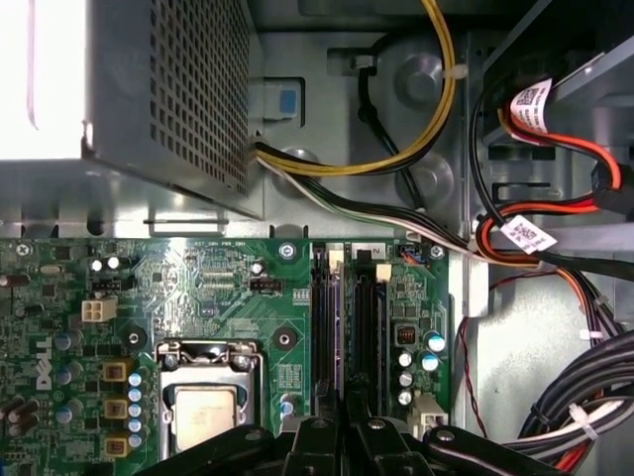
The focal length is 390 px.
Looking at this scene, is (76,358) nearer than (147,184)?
No

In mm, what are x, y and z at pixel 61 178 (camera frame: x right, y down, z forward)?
(-44, -11, 67)

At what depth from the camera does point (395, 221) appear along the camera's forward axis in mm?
188

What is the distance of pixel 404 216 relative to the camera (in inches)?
7.42

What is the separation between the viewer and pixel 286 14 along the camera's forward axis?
18.7 centimetres

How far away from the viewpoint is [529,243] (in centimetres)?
12.9

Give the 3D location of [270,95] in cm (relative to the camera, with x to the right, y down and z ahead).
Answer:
(-2.3, -7.7, 20.4)

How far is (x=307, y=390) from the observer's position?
0.618 ft

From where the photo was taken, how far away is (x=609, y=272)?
0.13 m

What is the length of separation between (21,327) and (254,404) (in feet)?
0.41

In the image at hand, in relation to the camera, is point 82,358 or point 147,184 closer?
point 147,184

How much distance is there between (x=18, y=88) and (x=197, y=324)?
15.5 cm

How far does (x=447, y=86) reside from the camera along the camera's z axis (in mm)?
144

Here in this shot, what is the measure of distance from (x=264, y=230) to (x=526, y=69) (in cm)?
13.0

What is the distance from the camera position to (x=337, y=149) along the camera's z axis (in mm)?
202

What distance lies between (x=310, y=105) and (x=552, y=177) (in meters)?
0.13

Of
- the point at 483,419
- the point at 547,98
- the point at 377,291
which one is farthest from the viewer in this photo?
the point at 483,419

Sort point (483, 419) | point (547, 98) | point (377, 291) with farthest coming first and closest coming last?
point (483, 419), point (377, 291), point (547, 98)

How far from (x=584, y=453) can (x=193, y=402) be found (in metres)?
0.16

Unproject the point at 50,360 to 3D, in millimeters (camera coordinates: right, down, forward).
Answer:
(-133, 59, 195)

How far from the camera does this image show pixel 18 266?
0.20m

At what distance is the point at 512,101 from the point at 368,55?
0.09m
